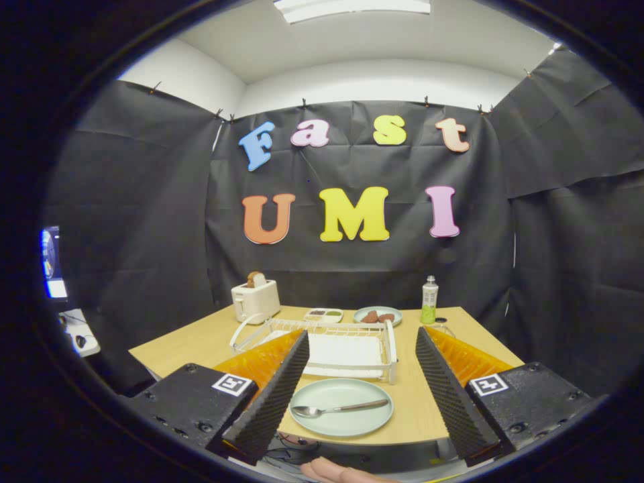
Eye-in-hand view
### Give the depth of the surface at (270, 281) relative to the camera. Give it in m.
0.949 m.

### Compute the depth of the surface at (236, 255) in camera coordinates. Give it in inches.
46.5 in.

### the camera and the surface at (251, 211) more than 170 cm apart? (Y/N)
N.

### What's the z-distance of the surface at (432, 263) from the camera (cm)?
98.0 cm.

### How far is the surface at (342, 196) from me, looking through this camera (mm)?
1092 mm.

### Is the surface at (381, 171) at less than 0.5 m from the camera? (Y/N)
N.

